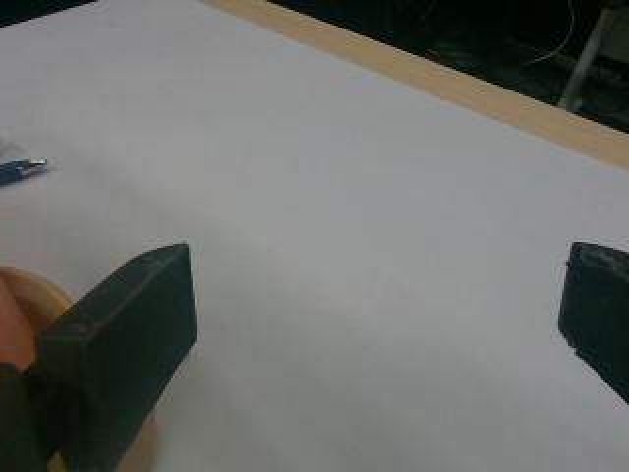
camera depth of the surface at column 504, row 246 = 24.9 centimeters.
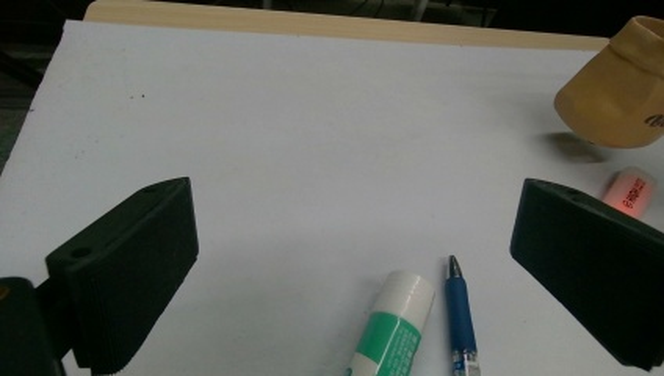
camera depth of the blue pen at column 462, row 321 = 17.5 centimeters.
